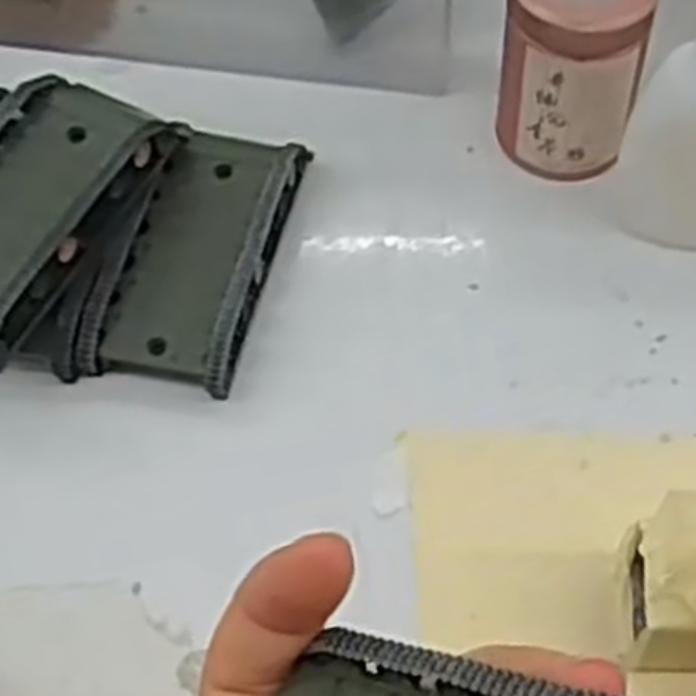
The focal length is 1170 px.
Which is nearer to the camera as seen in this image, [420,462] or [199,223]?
[420,462]

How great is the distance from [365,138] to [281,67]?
0.045 m

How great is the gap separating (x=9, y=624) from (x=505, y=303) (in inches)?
6.63

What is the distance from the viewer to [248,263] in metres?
0.355

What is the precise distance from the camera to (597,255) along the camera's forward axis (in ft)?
1.213

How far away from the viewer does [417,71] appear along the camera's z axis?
0.421m

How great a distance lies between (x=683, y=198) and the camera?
349 mm

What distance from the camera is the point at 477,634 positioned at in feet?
0.993

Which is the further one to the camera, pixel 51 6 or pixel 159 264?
pixel 51 6

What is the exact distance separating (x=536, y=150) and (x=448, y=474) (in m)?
0.116

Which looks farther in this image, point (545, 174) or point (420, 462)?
point (545, 174)

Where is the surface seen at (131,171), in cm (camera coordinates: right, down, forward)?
(-6.2, -5.1, 36.0)

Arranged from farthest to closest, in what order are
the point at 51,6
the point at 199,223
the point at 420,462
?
the point at 51,6
the point at 199,223
the point at 420,462

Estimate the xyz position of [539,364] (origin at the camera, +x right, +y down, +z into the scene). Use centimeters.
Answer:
(5.8, 0.5, 34.8)

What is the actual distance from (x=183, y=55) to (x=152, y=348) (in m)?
0.129

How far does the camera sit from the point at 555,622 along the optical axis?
0.302 metres

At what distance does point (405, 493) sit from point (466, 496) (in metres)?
0.017

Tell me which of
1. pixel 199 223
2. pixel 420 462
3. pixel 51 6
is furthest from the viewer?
pixel 51 6

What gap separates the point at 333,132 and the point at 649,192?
11.1 centimetres

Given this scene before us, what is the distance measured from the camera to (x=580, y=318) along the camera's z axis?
1.171 ft

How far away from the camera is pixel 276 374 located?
1.156ft

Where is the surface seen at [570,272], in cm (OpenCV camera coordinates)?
(7.0, -2.4, 36.6)

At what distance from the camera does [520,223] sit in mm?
379
